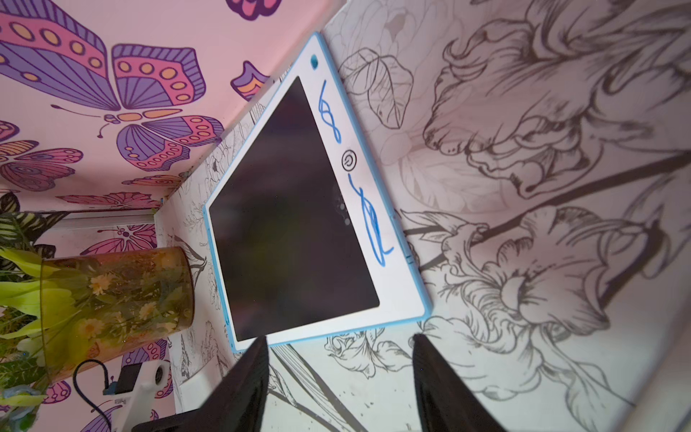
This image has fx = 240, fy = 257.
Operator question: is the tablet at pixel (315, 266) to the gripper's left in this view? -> yep
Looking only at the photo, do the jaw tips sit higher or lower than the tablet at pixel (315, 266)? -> lower
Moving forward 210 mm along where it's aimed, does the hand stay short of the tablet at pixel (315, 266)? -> nope
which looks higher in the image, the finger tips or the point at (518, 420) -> the finger tips
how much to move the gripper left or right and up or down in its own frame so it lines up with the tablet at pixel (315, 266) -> 21 mm left, 33 mm down
